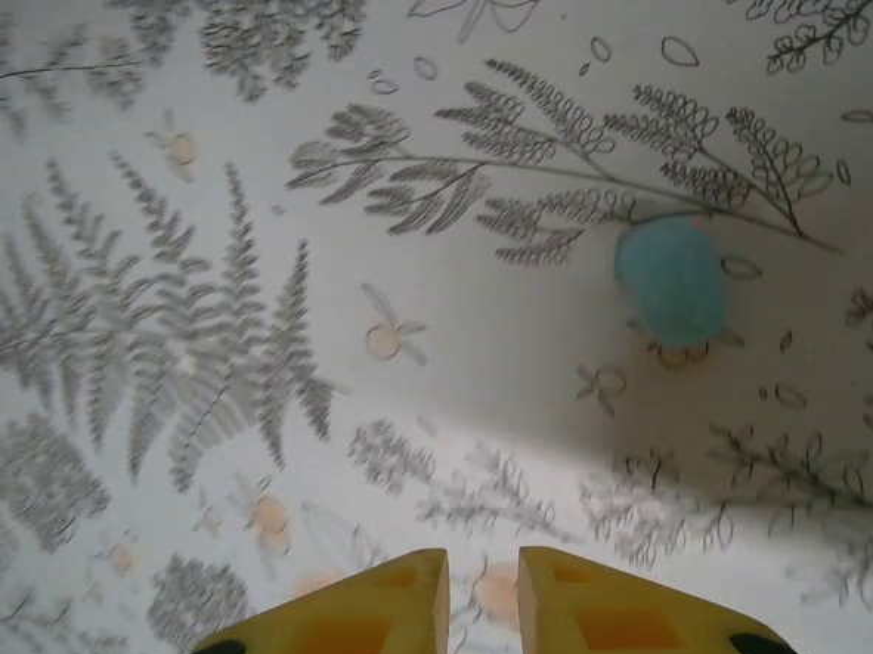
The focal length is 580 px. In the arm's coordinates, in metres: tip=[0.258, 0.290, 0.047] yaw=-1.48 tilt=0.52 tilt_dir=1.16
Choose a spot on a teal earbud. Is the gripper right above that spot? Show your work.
Teal earbud: pixel (672, 281)
Where the gripper would land: (551, 494)
Error right in the image ≈ 0.023 m
Error up in the image ≈ 0.045 m
Image right, in the arm's axes = (cos(yaw), sin(yaw)) = (cos(-1.48), sin(-1.48)) = (0.091, -0.996)
Image up, in the arm's axes = (-sin(yaw), cos(yaw)) = (0.996, 0.091)
Move = error right × image right + error up × image up = 0.023 × (0.091, -0.996) + 0.045 × (0.996, 0.091) = (0.047, -0.019) m
Target = tip + move = (0.258, 0.290) + (0.047, -0.019) = (0.305, 0.271) m
Length of the move = √(0.047² + (-0.019)²) = 0.051 m
Lined up (within 0.02 m)? 0.051 ≥ 0.02, so no
